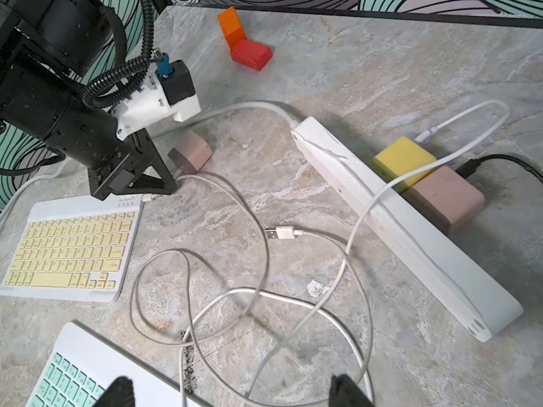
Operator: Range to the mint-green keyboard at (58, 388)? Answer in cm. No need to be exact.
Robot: Somewhere near 32 centimetres.
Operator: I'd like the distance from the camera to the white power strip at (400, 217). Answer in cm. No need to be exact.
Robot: Around 26 centimetres.
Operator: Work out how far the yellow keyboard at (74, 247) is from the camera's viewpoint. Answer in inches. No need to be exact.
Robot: Roughly 16 inches.
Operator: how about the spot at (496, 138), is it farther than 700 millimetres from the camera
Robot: Nope.
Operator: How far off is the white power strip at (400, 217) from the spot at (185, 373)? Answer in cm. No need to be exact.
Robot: About 23 centimetres.
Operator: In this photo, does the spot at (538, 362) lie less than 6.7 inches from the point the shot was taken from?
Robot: Nope.
